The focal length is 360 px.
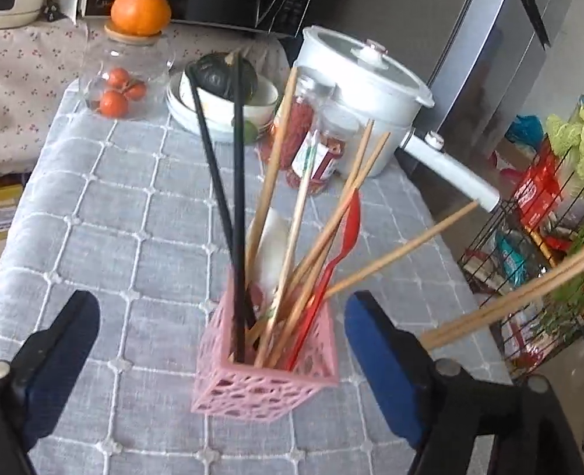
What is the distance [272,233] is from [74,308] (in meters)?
0.15

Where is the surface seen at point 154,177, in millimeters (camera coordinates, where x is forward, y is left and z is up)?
(393, 160, 70)

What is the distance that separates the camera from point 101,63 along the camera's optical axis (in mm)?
378

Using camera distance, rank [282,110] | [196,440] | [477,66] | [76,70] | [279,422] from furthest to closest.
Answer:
1. [477,66]
2. [76,70]
3. [279,422]
4. [196,440]
5. [282,110]

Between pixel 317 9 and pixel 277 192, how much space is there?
0.64 meters

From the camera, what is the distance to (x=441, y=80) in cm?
64.8

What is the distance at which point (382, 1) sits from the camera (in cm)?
67.6

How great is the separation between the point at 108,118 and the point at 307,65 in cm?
29.8

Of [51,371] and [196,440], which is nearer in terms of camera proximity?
[51,371]

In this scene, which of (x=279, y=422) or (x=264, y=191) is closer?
(x=264, y=191)

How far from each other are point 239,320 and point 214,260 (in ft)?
0.48

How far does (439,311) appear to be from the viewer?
1.448 feet

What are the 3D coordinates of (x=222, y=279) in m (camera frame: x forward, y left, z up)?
(0.342, 0.066, -0.041)

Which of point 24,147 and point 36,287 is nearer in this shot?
point 36,287

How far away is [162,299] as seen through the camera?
29.8cm

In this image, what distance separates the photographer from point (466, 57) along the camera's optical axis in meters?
0.59

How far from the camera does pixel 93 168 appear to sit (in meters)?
0.36

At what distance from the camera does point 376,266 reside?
22.8 centimetres

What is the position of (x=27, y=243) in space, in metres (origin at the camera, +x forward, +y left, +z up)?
(0.263, 0.239, -0.011)

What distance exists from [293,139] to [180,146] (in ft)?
0.50

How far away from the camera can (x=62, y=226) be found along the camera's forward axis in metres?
0.29

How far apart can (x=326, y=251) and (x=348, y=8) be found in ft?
2.52

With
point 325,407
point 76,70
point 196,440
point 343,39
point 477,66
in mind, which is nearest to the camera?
point 196,440
